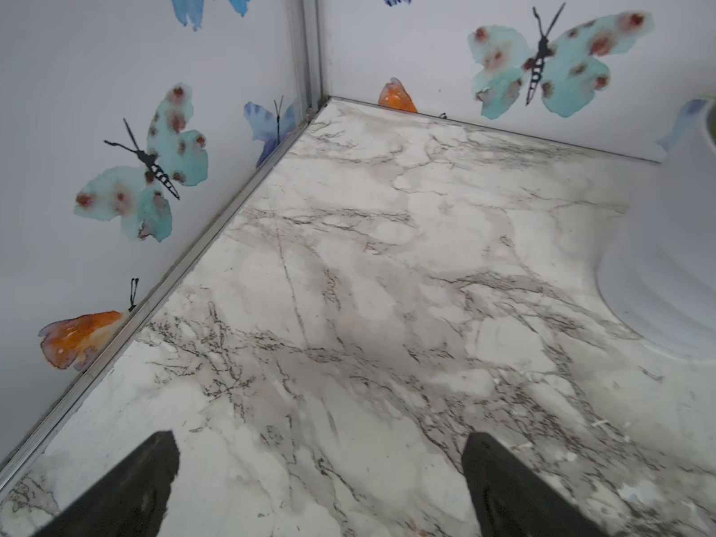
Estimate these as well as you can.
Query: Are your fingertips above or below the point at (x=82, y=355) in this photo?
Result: Below.
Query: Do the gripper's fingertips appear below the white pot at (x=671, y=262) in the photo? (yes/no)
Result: Yes.
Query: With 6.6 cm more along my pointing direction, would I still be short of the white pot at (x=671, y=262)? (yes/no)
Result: Yes.
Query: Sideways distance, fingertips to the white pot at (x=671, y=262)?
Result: 20.5 cm to the right.
